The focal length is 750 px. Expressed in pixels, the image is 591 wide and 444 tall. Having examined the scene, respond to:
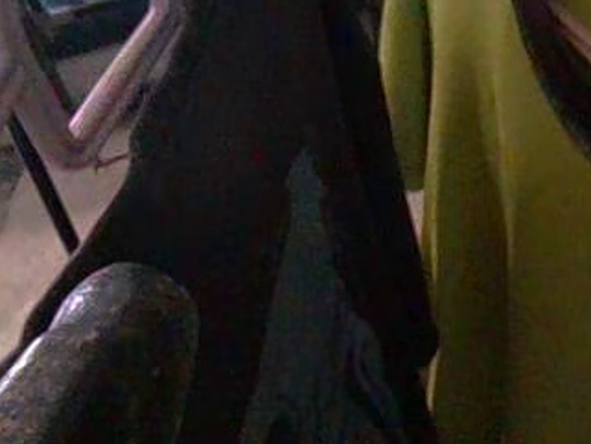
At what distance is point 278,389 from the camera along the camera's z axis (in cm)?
25.9

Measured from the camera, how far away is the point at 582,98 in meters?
0.268

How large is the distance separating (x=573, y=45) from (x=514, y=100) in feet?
0.139

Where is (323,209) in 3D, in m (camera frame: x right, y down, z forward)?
(0.012, -0.005, 0.316)

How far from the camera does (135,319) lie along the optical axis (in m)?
0.087

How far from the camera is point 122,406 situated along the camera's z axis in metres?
0.077

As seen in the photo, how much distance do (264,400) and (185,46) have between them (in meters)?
0.115

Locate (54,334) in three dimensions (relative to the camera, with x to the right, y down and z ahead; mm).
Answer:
(-26, 12, 84)

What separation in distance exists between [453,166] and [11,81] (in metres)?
0.296

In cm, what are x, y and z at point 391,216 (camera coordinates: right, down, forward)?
(5.3, -0.3, 41.0)

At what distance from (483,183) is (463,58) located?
6.8 cm

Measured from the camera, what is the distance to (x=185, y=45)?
7.79 inches

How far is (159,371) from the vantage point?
87 millimetres

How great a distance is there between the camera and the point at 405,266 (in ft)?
1.412

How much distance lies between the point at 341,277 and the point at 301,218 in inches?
2.53

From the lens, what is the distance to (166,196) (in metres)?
0.181

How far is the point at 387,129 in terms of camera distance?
38.6 centimetres
